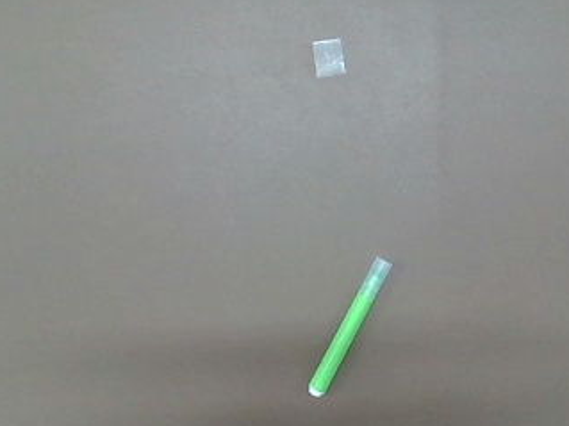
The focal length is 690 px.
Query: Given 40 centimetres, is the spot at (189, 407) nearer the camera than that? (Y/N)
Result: N.
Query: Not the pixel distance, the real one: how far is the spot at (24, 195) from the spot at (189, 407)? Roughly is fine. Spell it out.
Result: Twenty-three centimetres.
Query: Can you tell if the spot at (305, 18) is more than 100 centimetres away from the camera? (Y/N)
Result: N.
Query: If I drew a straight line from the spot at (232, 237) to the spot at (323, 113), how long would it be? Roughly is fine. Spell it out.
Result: Thirteen centimetres.
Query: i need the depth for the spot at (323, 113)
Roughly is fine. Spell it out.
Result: Fifty-nine centimetres.
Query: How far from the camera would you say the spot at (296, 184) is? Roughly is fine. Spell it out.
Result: Fifty-nine centimetres.
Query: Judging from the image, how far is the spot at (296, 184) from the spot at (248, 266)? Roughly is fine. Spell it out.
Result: Eight centimetres.
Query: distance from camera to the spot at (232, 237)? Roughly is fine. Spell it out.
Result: Sixty centimetres.
